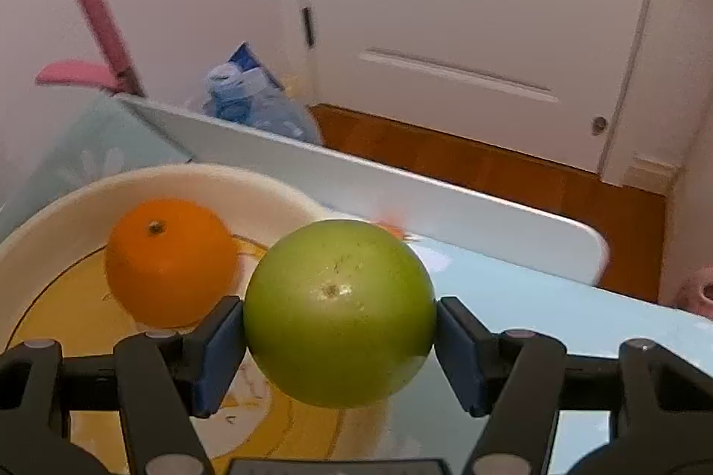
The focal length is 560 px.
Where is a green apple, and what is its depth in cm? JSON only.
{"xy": [340, 312], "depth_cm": 11.6}
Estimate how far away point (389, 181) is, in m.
0.24
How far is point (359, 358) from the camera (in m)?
0.12
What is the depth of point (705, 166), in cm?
92.0
